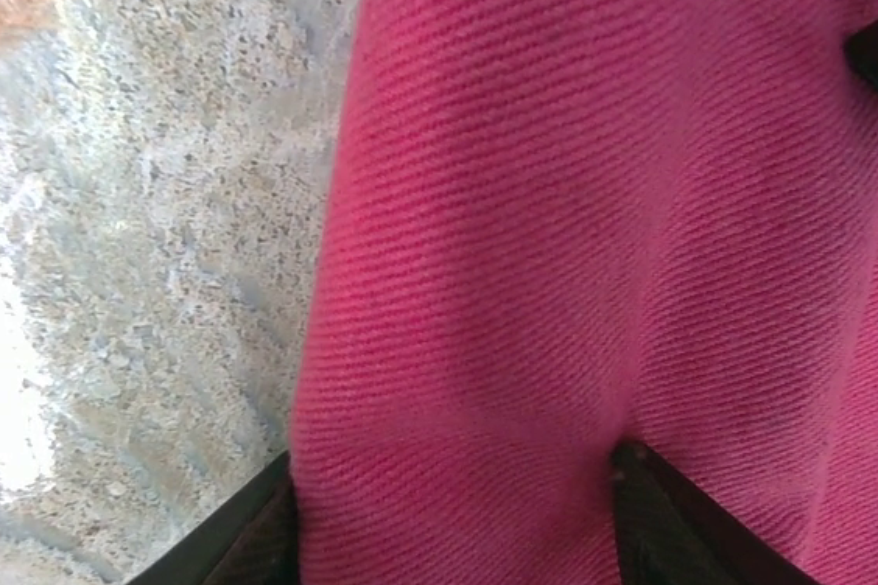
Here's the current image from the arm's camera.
[request] Calculate the tool-frame translation, excluding approach, that aligns the gripper with the cloth at (x=628, y=207). Tell me briefly.
[reply] Just 2.0 cm to the right and 4.4 cm up.
[request] Find the depth of the cloth at (x=628, y=207). Tell me briefly.
[reply] Around 7.7 cm.
